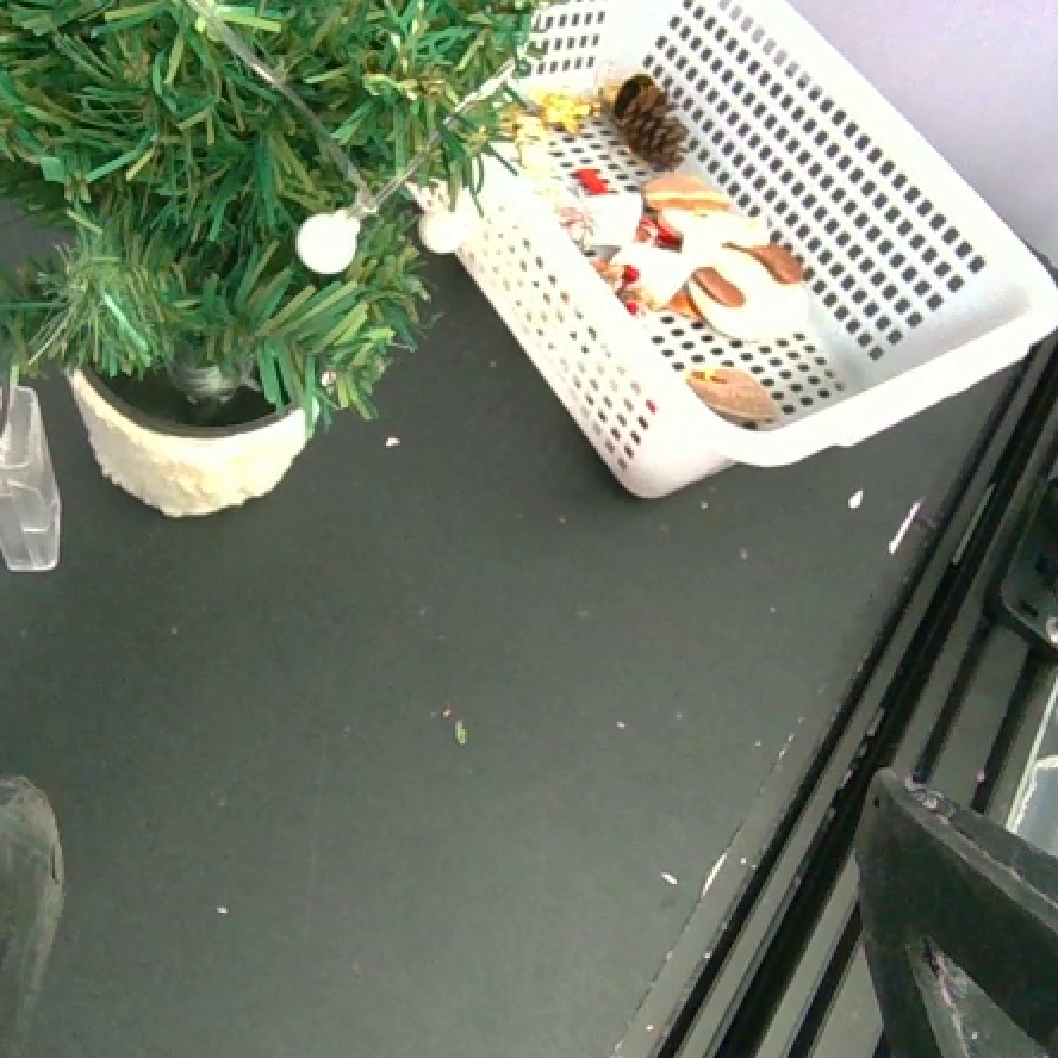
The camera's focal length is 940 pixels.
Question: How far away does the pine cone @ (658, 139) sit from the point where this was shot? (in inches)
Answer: Depth: 22.7in.

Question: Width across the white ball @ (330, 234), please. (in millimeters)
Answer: Something like 15mm.

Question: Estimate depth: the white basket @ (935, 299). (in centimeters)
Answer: That's 50.6cm.

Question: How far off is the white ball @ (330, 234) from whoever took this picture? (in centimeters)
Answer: The camera is 23.9cm from the white ball @ (330, 234).

